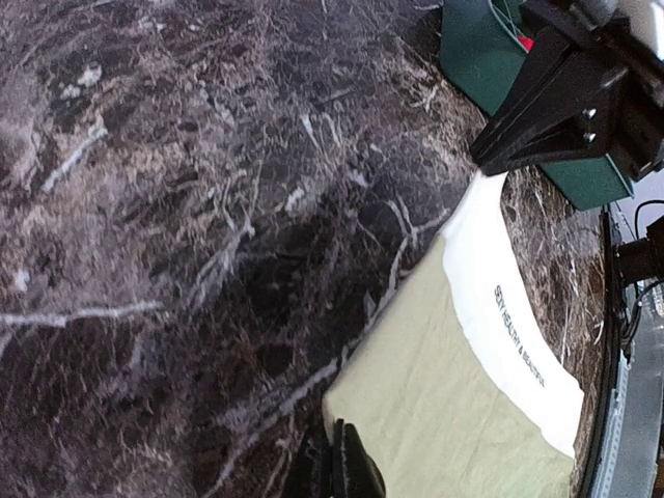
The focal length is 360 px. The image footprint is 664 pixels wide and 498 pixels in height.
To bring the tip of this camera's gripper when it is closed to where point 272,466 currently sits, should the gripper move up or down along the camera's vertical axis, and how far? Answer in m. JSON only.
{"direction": "down", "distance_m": 0.042}

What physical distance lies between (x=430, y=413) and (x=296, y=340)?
8.9 cm

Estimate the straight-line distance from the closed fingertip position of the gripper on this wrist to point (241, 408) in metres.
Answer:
0.06

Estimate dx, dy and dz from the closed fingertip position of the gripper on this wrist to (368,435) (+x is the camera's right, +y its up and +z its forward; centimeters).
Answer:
(2.0, -3.6, 6.4)

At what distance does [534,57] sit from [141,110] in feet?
0.64

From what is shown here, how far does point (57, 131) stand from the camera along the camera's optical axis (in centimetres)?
13.0

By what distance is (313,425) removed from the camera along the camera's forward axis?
0.15 m

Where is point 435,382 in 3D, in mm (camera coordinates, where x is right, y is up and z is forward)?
(64, -75, 187)

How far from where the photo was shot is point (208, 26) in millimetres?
189

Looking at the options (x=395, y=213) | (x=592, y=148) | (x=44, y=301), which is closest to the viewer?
(x=44, y=301)

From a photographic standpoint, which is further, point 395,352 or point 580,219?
point 580,219

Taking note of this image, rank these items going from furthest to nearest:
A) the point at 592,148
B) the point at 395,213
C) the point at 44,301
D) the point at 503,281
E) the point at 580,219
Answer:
1. the point at 580,219
2. the point at 503,281
3. the point at 395,213
4. the point at 592,148
5. the point at 44,301

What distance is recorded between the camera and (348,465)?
0.07 m

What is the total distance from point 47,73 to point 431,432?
287 millimetres

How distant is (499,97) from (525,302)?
0.635ft

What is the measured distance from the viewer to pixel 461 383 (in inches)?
7.79

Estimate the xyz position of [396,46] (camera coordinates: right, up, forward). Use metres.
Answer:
(0.067, 0.185, 0.282)

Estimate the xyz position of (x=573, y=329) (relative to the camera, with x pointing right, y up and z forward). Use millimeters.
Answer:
(260, -82, 301)

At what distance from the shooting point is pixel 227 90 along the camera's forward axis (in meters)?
0.18

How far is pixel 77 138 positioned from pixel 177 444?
0.14 metres

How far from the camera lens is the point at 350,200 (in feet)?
0.66

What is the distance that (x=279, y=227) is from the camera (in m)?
0.17

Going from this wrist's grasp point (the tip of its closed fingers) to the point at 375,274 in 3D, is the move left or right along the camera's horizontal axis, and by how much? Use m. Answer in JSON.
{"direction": "right", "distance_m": 0.026}

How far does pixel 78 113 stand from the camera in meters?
0.14

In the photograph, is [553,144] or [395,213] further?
[395,213]

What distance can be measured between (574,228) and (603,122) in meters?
0.30

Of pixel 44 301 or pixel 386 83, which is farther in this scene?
pixel 386 83
